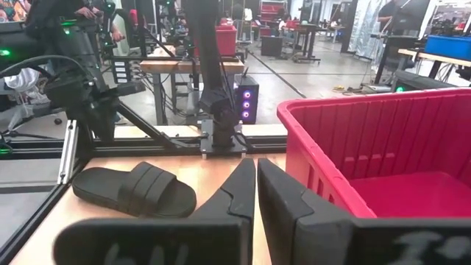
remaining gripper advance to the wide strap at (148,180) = 29.8 centimetres
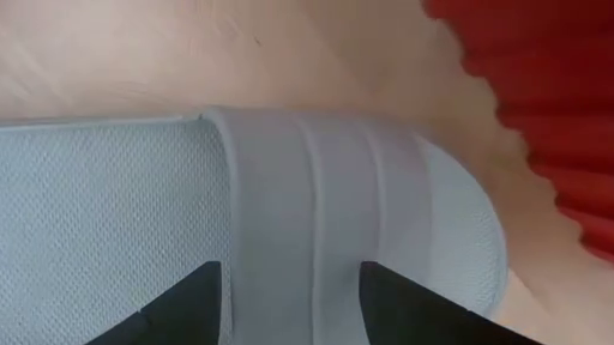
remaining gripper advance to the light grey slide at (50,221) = 2.8 centimetres
